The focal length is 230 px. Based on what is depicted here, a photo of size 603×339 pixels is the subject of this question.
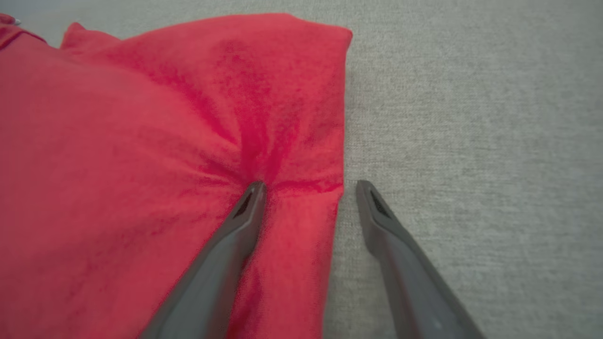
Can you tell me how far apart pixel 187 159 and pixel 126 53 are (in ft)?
0.258

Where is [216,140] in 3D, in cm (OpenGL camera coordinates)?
(-3.6, 1.2, -9.9)

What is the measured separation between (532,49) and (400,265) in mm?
154

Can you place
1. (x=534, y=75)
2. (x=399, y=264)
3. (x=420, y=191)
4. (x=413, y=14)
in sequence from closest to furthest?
1. (x=399, y=264)
2. (x=420, y=191)
3. (x=534, y=75)
4. (x=413, y=14)

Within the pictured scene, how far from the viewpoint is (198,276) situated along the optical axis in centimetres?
6.3

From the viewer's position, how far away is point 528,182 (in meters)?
0.089

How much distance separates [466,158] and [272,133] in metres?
0.083

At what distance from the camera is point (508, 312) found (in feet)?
0.235

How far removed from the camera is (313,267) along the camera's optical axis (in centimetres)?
8.1

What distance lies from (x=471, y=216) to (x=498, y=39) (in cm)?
12.0

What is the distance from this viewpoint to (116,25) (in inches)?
8.53

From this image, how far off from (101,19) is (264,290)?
32.4cm

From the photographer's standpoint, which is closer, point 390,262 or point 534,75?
point 390,262

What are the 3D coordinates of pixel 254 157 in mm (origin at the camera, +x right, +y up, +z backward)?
(-20, 5, -102)

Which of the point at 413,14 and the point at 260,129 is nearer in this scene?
the point at 260,129

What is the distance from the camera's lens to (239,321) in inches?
3.03

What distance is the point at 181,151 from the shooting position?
97 millimetres

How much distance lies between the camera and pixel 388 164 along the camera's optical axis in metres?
0.100

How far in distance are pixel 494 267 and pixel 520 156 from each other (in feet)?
0.165

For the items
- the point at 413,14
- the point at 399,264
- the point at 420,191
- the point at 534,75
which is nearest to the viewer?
the point at 399,264

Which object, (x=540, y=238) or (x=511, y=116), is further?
(x=511, y=116)

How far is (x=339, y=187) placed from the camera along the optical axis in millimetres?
97

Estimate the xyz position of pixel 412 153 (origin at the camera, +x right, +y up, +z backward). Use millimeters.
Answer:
(49, 6, -101)
